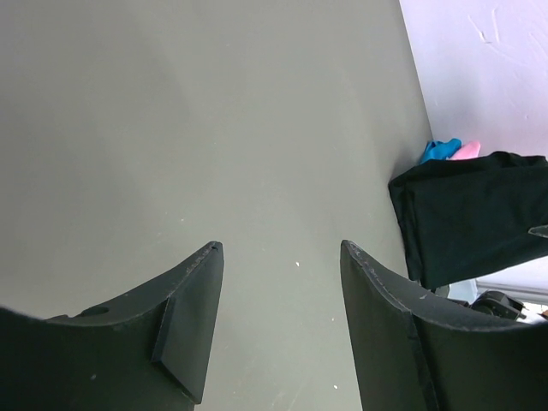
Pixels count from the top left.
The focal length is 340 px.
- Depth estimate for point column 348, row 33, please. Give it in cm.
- approx. 47.7 centimetres
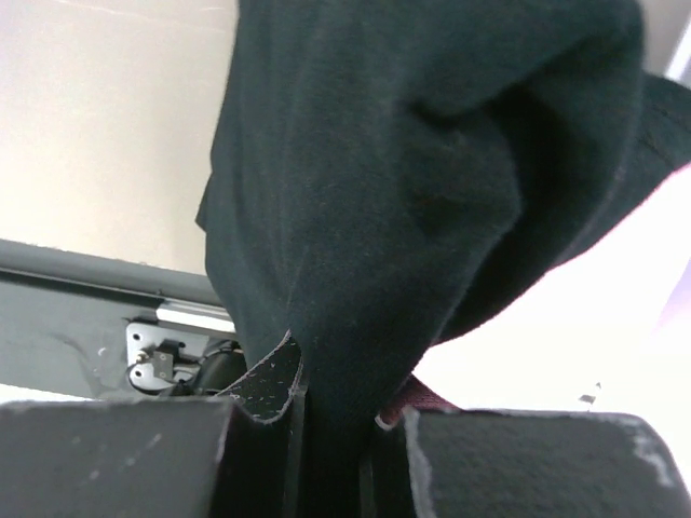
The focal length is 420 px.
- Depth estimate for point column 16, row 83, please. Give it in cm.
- approx. 29.0 centimetres
